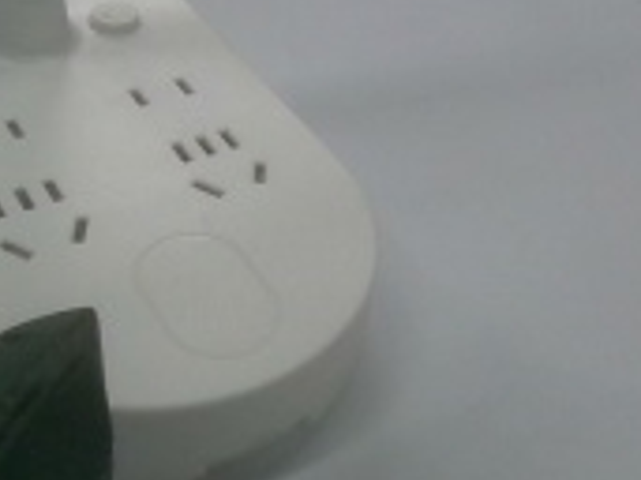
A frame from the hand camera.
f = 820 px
Question: depth of the spot at (564,459)
Roughly is fine.
Answer: ~18 centimetres

Question: Give me the depth of the spot at (121,478). Roughly is fine.
Answer: ~16 centimetres

Question: How far back from the lens is the spot at (594,1)? Roughly is fine.
Answer: ~34 centimetres

Question: Quick one: depth of the spot at (264,155)? Roughly is fine.
Answer: ~20 centimetres

Question: How far off is the spot at (556,354) from whoever took this picture? Roughly is fine.
Answer: ~20 centimetres

